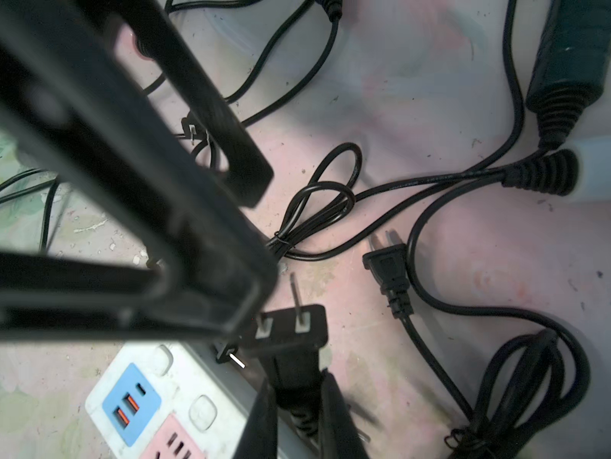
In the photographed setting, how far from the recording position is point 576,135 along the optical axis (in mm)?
176

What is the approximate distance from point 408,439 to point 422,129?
7.46 inches

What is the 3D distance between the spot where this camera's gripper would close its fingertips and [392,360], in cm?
9.4

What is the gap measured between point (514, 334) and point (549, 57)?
6.04 inches

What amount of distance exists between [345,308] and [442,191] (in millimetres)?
100

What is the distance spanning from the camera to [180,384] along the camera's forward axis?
152 mm

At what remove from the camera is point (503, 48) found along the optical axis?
0.658ft

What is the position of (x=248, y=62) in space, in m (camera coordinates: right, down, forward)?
(-0.056, -0.147, 0.245)

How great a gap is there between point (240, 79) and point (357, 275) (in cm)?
19.8

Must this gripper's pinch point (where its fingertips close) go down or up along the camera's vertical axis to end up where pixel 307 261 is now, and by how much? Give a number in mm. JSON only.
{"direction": "up", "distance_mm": 31}

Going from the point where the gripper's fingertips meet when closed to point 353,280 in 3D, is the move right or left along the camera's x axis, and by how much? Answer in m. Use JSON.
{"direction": "right", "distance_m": 0.038}

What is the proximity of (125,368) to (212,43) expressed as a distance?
11.06 inches

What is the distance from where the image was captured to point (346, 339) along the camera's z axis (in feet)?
0.56

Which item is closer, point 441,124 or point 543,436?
point 543,436

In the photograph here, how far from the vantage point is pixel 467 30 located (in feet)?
0.69

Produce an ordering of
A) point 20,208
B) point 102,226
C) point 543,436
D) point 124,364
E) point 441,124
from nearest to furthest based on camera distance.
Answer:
point 543,436
point 124,364
point 441,124
point 102,226
point 20,208

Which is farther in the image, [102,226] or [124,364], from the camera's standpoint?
[102,226]

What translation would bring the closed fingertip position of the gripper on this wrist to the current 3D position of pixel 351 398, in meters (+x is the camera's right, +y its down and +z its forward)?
(0.034, 0.046, 0.068)

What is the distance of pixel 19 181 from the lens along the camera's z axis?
0.871ft

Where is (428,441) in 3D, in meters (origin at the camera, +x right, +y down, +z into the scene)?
(0.070, 0.114, 0.150)

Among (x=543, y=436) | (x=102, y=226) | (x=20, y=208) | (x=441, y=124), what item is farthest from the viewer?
(x=20, y=208)

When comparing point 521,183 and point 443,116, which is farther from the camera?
point 443,116

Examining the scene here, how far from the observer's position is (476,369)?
0.15 meters

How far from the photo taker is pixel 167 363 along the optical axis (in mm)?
156

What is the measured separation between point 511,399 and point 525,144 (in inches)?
5.74

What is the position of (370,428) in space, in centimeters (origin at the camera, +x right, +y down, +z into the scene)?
(3.9, 11.2, 15.6)

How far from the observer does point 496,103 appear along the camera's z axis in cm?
19.2
